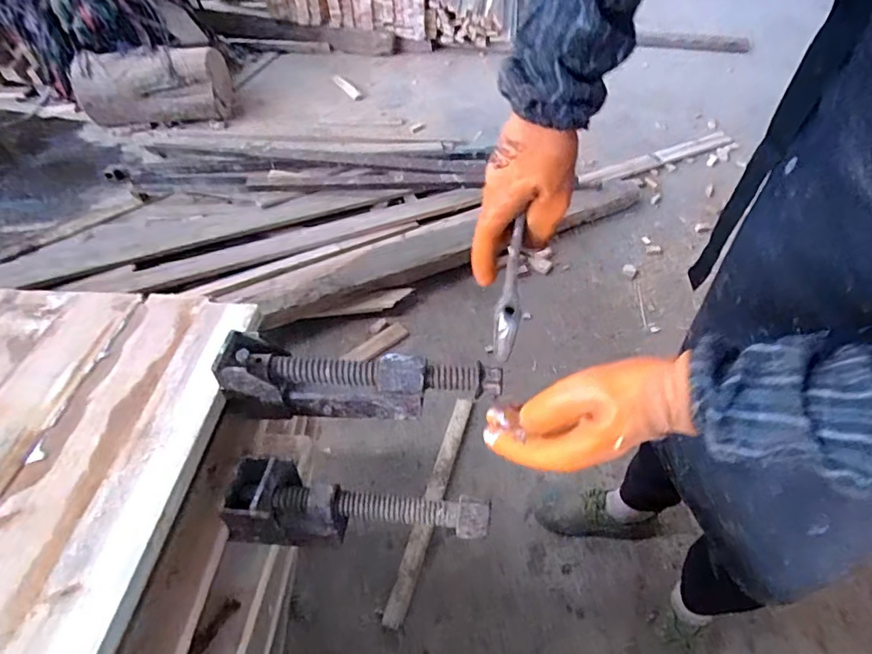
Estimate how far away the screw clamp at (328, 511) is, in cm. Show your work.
Opposite edges: (224, 495), (489, 523)
True span: about 21.3 cm
Span in pixels = sqrt((489 - 224)^2 + (523 - 495)^2) = 266 px
Focal length: about 520 px
Depth = focal length * true span / span in pixels = 520 * 21.3 / 266 = 41.6 cm
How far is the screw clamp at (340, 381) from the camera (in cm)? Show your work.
Opposite edges: (215, 362), (499, 397)
True span: about 24.1 cm
Span in pixels = sqrt((499 - 215)^2 + (397 - 362)^2) = 286 px
Depth = focal length * true span / span in pixels = 520 * 24.1 / 286 = 43.8 cm
